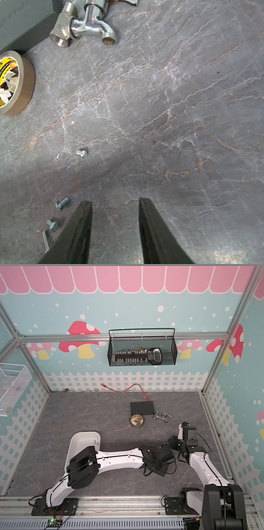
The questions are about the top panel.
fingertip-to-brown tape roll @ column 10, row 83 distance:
24.4 cm
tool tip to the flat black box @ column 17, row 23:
30.3 cm
